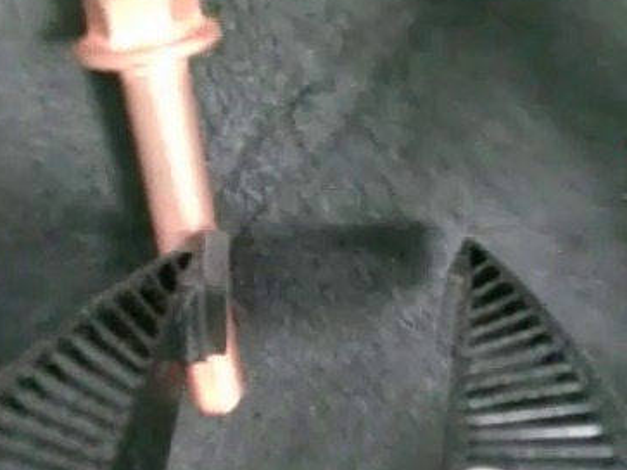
The range from the camera to the copper bolt at pixel (163, 123) is 113 mm.
In the real scene, the copper bolt at pixel (163, 123) and pixel (204, 439) are separated by 68 mm, point to point.
Between pixel (391, 50) and pixel (204, 439), the one closer to the camera is pixel (391, 50).
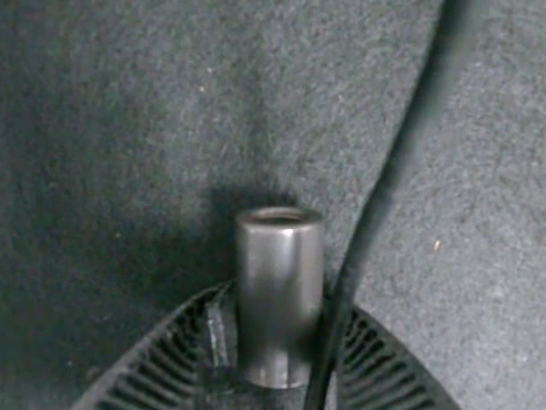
The range from the camera to the upright black sleeve at pixel (278, 282) is 104 mm.
In the real scene, pixel (471, 229) and the upright black sleeve at pixel (278, 282) are separated by 49 mm, point to point.
